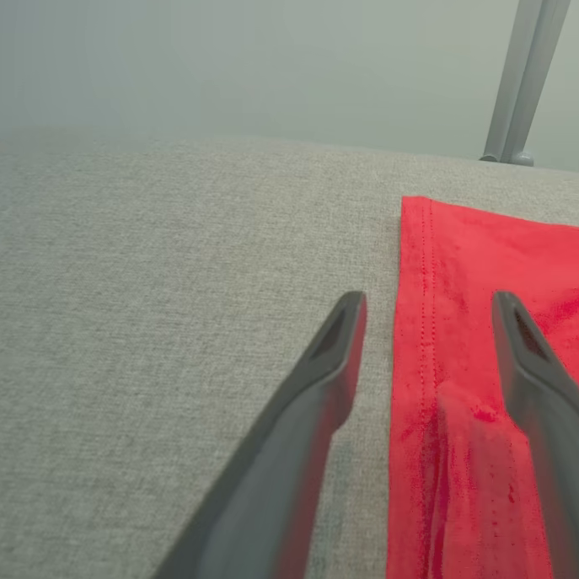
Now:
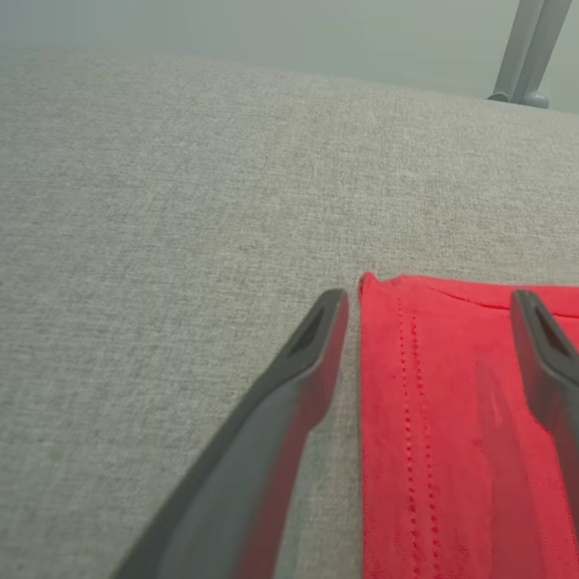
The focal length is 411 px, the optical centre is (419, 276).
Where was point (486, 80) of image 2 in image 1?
[475, 146]
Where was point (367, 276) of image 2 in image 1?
[372, 287]
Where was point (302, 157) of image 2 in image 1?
[321, 205]
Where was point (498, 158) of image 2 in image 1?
[476, 203]
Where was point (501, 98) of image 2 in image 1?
[490, 159]
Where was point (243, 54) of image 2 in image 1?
[265, 130]
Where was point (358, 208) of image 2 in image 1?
[364, 240]
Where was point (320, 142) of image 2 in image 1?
[334, 194]
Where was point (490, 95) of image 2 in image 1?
[481, 157]
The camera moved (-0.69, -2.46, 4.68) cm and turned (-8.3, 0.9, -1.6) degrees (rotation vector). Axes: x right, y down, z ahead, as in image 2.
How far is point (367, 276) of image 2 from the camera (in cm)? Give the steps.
Same point in image 1: (372, 287)
Lens distortion: small
Corrected for the turn = (372, 287) rotated by (8.3, -0.9, 1.6) degrees = (366, 226)
Disparity in y = 226 - 276 = -50 px
Pixels from centre = 226 - 276 = -50 px
Depth = (focal length * move down - pixels from centre * move ahead) / disparity = (411 * (-2.46) - (-50) * 4.68) / (-50) = (-1011.06 - (-234)) / (-50) = -777.06 / (-50) = 15.5 cm
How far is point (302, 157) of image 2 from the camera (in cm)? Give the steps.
Same point in image 1: (321, 205)
Lens distortion: small
Corrected for the turn = (321, 205) rotated by (8.3, -0.9, 1.6) degrees = (313, 138)
Disparity in y = 138 - 157 = -19 px
Pixels from centre = 138 - 276 = -138 px
Depth = (focal length * move down - pixels from centre * move ahead) / disparity = (411 * (-2.46) - (-138) * 4.68) / (-19) = (-1011.06 - (-645.84)) / (-19) = -365.22 / (-19) = 19.2 cm
